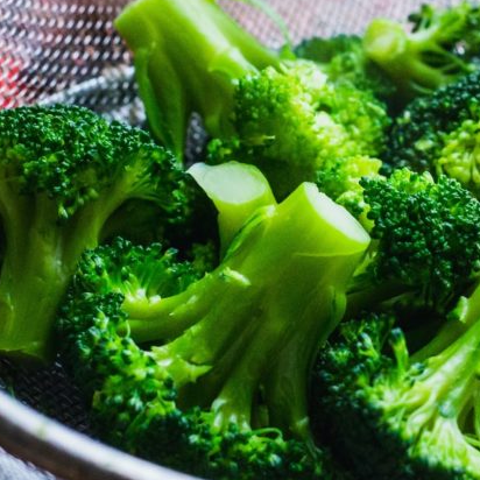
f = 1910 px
From where the picture was taken, the broccoli floret cluster at pixel 345,260 is about 34.8 centimeters away.
In camera coordinates, the cooked broccoli at pixel 218,347 has a depth of 34.5 centimeters.
